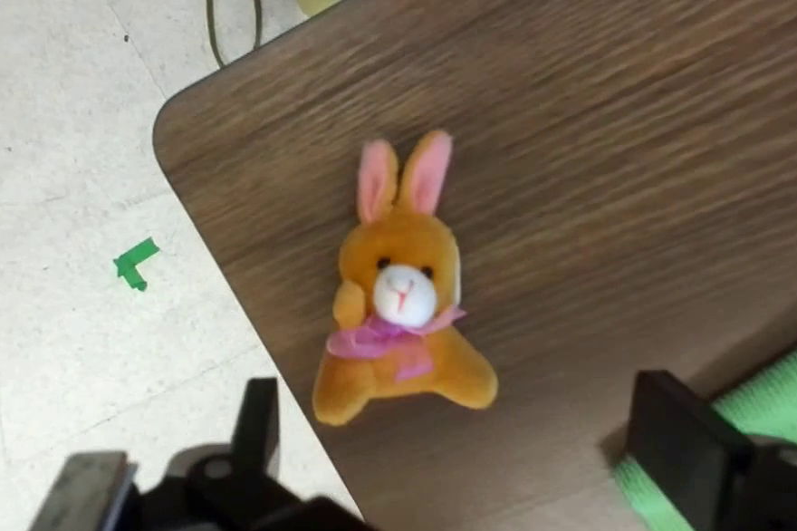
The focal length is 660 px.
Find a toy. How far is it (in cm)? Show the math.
Position in the image: (397, 354)
Edge pixels: (376, 141), (405, 394)
Apparent span = sqrt((405 - 376)**2 + (394 - 141)**2) = 255 px
Physical span ~ 7.6 cm
Distance = focal length * physical span / apparent span = 660 * 7.6 / 255 = 19.7 cm
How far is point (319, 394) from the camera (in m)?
0.212
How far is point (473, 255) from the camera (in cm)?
20.9
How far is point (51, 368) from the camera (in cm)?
106.9
